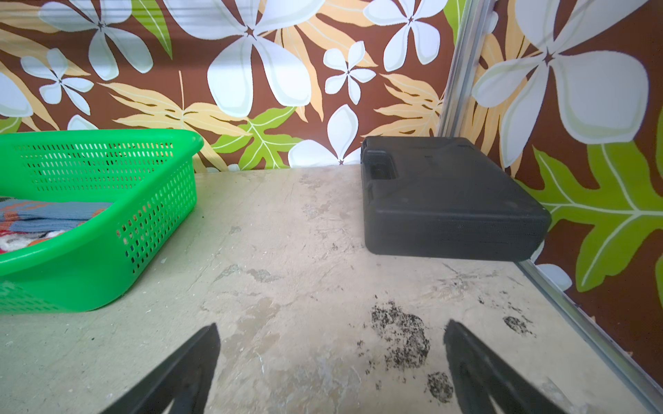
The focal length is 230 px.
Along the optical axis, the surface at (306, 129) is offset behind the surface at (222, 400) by 31 cm.
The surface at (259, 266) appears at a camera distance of 27 cm.
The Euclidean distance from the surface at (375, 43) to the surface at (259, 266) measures 40 cm.
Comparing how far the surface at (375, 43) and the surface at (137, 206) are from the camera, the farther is the surface at (375, 43).
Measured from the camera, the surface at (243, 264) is 27 cm away.
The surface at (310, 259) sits 27 cm from the camera.
